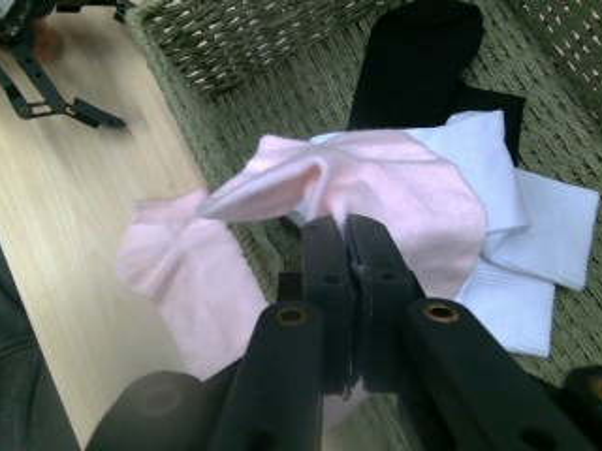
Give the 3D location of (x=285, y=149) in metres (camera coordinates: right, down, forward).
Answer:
(-0.006, -0.029, 0.155)

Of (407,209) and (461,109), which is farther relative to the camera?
(461,109)

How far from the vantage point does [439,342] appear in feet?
0.208

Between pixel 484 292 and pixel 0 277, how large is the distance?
1.478ft

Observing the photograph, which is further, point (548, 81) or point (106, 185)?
point (106, 185)

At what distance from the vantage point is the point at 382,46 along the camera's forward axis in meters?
0.304

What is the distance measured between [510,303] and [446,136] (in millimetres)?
118

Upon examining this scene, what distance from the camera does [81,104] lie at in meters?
0.301

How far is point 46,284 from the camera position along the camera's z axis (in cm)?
32.3

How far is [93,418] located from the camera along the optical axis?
11.93 inches

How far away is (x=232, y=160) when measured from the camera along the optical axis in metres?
0.313

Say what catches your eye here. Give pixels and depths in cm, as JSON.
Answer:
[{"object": "black sock", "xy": [418, 57], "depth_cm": 29.4}, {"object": "white socks", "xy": [544, 217], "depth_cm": 27.0}, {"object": "pink sock", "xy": [377, 185], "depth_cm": 13.4}]

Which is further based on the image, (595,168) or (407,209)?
(595,168)

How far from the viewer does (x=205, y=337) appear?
0.302 m

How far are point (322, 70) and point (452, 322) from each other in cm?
28.2

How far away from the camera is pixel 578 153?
0.930ft

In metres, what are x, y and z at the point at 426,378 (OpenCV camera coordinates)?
(0.020, 0.024, 0.064)

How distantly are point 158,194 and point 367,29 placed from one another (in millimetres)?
208
